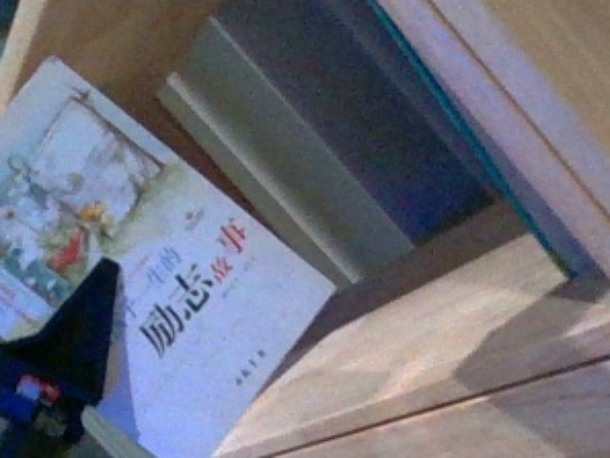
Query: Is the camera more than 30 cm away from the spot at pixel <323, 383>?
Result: yes
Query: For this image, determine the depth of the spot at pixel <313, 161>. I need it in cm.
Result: Around 103 cm.
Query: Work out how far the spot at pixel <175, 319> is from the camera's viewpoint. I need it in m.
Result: 0.46 m, roughly.
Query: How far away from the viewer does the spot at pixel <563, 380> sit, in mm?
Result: It's roughly 409 mm from the lens.
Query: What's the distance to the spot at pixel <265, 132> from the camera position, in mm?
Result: Approximately 1045 mm.
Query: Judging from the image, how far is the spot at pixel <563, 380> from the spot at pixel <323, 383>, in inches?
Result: That's roughly 11 in.
